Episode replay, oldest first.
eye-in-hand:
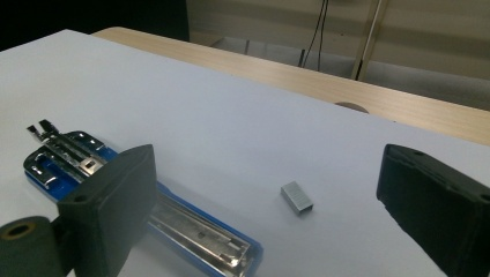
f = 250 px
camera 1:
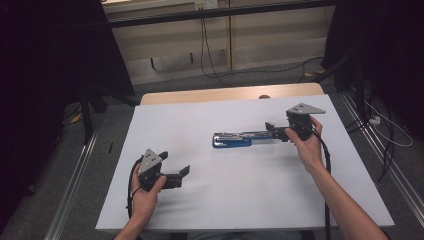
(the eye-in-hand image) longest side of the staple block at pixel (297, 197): 1 inch
